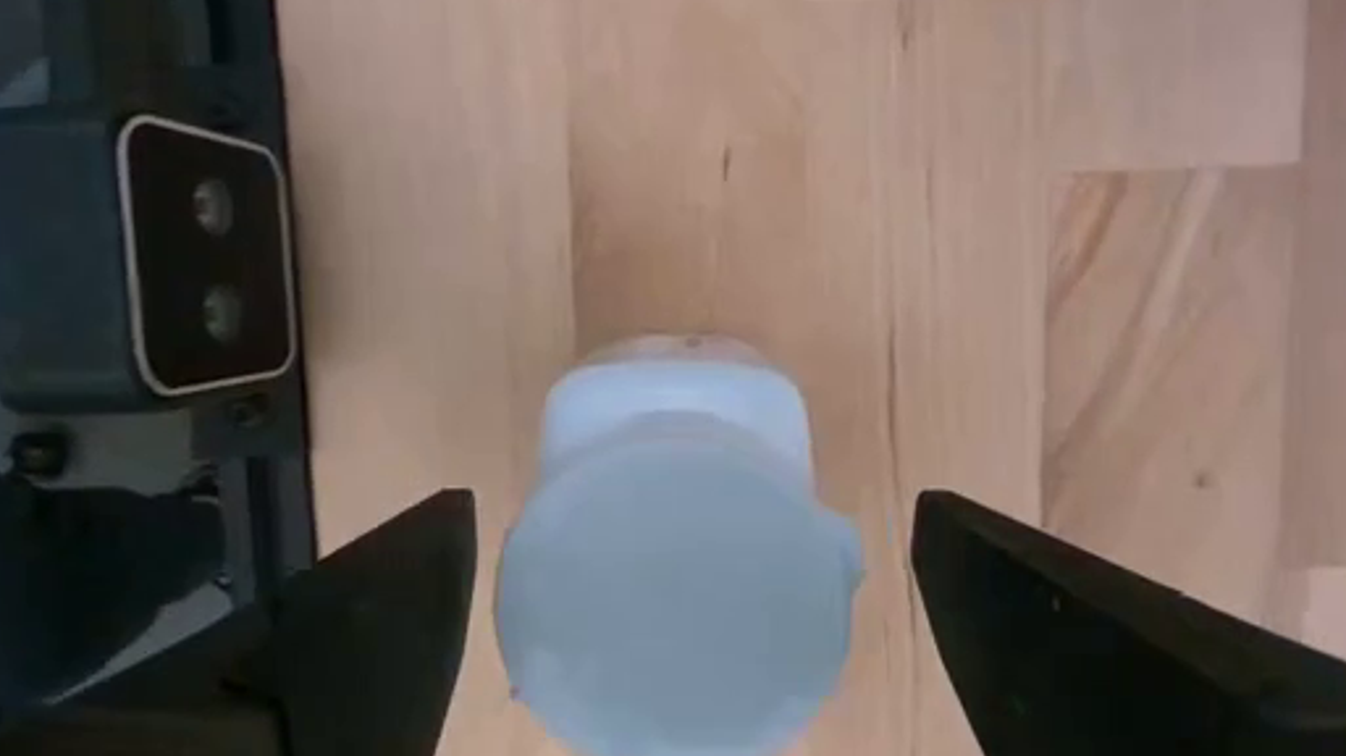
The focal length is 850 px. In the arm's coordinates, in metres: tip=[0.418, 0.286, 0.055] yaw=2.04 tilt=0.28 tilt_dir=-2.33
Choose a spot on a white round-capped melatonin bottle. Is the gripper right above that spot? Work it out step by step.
White round-capped melatonin bottle: at (673, 586)
Spot straight below the gripper: (706, 519)
Offset right in the image ≈ -0.003 m
Offset up in the image ≈ -0.002 m
Image right, in the arm's axes = (cos(yaw), sin(yaw)) = (cos(2.04), sin(2.04)) = (-0.452, 0.892)
Image up, in the arm's axes = (-sin(yaw), cos(yaw)) = (-0.892, -0.452)
Move = offset right · image right + offset up · image up = -0.003 · (-0.452, 0.892) + (-0.002) · (-0.892, -0.452) = (0.003, -0.002) m
Goal = tip + move = (0.418, 0.286) + (0.003, -0.002) = (0.421, 0.284) m
Distance to move = √(0.003² + (-0.002)²) = 0.004 m
Lined up (within 0.02 m)? 0.004 < 0.02, so yes
